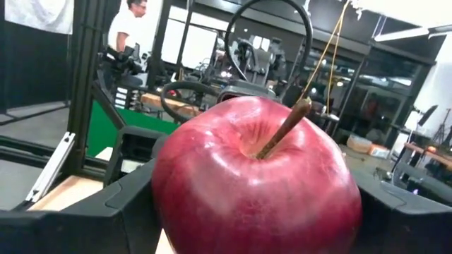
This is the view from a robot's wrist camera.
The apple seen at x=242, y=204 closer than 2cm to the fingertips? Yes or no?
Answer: No
